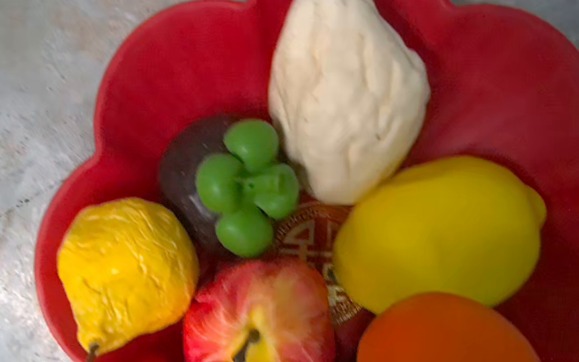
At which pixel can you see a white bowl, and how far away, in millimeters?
The camera can't see the white bowl from here.
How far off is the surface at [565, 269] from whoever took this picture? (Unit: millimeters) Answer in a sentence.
In this image, the depth of the surface at [565, 269] is roughly 224mm.
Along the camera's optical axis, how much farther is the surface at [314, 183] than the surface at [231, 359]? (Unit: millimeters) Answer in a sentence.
The camera's distance to the surface at [314, 183] is greater than its distance to the surface at [231, 359] by 28mm.
